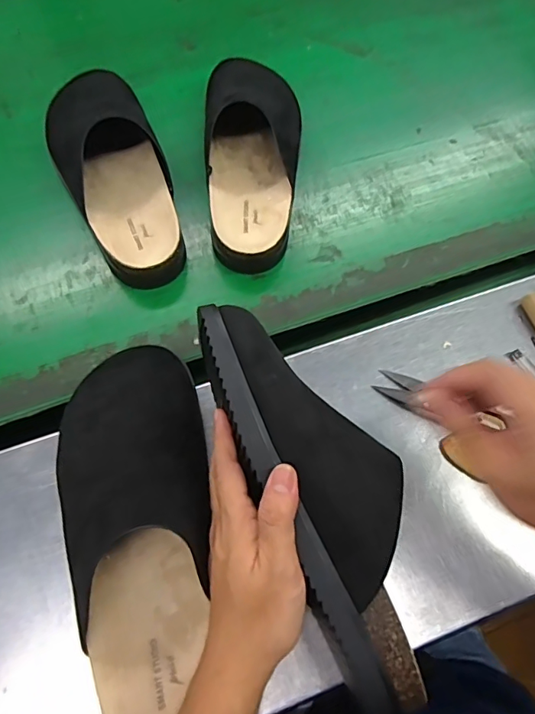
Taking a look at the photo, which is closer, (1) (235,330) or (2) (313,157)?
(1) (235,330)

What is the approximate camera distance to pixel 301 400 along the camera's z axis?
0.308 m

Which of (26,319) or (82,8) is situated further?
(82,8)

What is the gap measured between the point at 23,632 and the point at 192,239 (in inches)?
14.66

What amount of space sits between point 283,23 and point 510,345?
0.529 metres

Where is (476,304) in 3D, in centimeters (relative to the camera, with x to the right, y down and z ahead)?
(20.2, -5.1, 46.5)

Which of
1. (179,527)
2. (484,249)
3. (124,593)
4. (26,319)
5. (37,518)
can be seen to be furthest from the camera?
(484,249)

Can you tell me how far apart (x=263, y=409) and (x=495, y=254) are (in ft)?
1.168

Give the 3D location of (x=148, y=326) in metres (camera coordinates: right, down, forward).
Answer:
(-0.116, -0.029, 0.468)

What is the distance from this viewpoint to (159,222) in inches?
18.70

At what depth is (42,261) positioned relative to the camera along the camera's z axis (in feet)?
1.604

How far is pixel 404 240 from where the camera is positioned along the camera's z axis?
20.26 inches

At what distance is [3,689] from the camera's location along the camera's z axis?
0.331 m

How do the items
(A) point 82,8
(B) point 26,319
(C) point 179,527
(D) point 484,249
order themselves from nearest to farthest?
(C) point 179,527
(B) point 26,319
(D) point 484,249
(A) point 82,8

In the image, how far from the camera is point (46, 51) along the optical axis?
620 mm

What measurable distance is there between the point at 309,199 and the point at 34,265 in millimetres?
299

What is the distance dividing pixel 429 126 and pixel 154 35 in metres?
0.384

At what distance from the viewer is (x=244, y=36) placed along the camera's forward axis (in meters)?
0.636

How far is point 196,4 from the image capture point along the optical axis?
2.192 ft

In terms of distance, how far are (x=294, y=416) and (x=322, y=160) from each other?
375 mm

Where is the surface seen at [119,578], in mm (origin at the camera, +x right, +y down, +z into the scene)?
(-104, 155, 337)

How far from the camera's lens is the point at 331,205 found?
1.741ft

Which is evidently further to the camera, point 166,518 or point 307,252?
point 307,252
